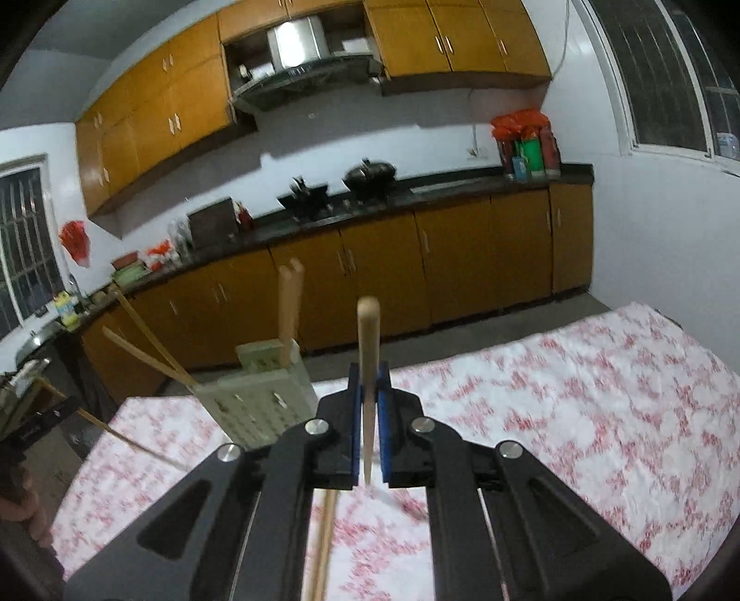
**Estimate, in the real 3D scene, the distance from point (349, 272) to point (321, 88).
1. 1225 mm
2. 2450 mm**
1

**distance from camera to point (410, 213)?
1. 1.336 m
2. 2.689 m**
1

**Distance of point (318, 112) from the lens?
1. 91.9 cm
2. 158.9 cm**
2

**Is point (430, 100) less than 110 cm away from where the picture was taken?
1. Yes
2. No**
2

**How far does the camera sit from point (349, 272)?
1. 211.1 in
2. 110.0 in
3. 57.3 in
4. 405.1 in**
3

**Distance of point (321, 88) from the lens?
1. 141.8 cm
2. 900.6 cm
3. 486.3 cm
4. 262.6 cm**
1

